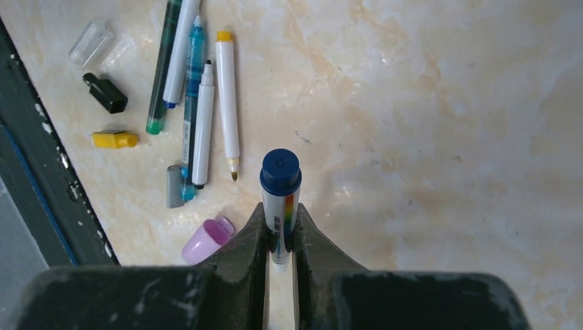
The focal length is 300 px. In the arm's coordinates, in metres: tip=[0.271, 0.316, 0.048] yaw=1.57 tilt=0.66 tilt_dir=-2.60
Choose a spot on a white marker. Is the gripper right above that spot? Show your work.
White marker: pixel (225, 55)
Where the gripper would land: (305, 185)
Error right in the picture ≈ -0.046 m
Error up in the picture ≈ 0.073 m
Picture right, in the arm's axes = (cos(yaw), sin(yaw)) = (cos(1.57), sin(1.57)) = (0.001, 1.000)
Picture up, in the arm's axes = (-sin(yaw), cos(yaw)) = (-1.000, 0.001)
Move = error right * picture right + error up * picture up = -0.046 * (0.001, 1.000) + 0.073 * (-1.000, 0.001) = (-0.073, -0.046) m
Target = tip + move = (0.271, 0.316) + (-0.073, -0.046) = (0.198, 0.270) m
Distance to move = sqrt((-0.073)^2 + (-0.046)^2) = 0.086 m
Lined up (within 0.02 m)? 0.086 >= 0.02, so no
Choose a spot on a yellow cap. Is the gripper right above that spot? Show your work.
Yellow cap: pixel (223, 34)
Where the gripper would land: (305, 185)
Error right in the picture ≈ -0.045 m
Error up in the picture ≈ 0.084 m
Picture right, in the arm's axes = (cos(yaw), sin(yaw)) = (cos(1.57), sin(1.57)) = (0.001, 1.000)
Picture up, in the arm's axes = (-sin(yaw), cos(yaw)) = (-1.000, 0.001)
Move = error right * picture right + error up * picture up = -0.045 * (0.001, 1.000) + 0.084 * (-1.000, 0.001) = (-0.084, -0.045) m
Target = tip + move = (0.271, 0.316) + (-0.084, -0.045) = (0.187, 0.271) m
Distance to move = sqrt((-0.084)^2 + (-0.045)^2) = 0.095 m
Lined up (within 0.02 m)? 0.095 >= 0.02, so no
